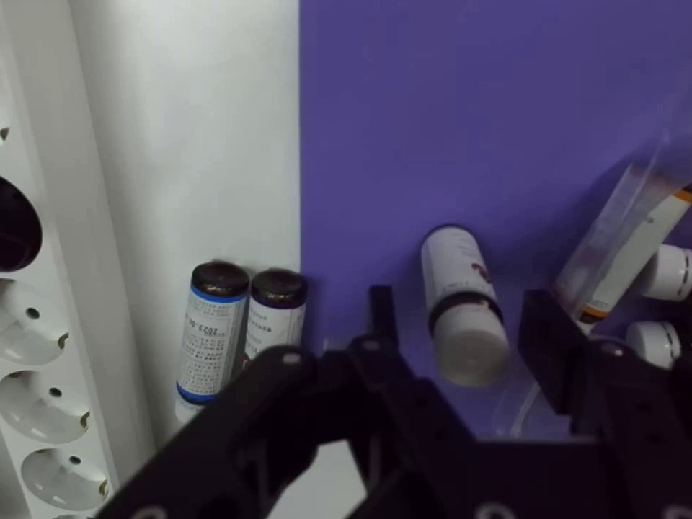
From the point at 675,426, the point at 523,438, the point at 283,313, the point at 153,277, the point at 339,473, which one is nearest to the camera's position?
the point at 675,426

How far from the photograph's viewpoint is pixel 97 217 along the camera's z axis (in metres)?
0.22

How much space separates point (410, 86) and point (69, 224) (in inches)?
5.40

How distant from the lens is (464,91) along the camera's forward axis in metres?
0.20

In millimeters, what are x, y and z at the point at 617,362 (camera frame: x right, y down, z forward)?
(62, 23, 118)

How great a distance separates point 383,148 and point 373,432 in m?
0.13

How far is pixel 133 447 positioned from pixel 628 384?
236 mm

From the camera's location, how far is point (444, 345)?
161 millimetres

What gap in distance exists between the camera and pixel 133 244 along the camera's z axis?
9.30 inches

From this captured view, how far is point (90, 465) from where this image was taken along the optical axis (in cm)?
26.3

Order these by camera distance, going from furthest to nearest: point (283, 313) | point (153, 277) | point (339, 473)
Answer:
point (339, 473), point (153, 277), point (283, 313)

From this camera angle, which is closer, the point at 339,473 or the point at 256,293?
the point at 256,293

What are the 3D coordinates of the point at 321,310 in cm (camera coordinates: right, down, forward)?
(-1.1, 2.3, 24.2)

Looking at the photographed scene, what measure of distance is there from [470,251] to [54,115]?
0.16 metres

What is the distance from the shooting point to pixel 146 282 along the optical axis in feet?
0.80

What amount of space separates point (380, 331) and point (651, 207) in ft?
0.38

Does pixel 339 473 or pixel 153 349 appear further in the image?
pixel 339 473

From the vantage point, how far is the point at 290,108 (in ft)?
0.68

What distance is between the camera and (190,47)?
20.0 cm

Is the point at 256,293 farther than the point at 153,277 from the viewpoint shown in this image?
No

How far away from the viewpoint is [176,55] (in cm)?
20.1

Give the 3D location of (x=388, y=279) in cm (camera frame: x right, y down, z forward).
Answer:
(1.9, 0.9, 23.3)
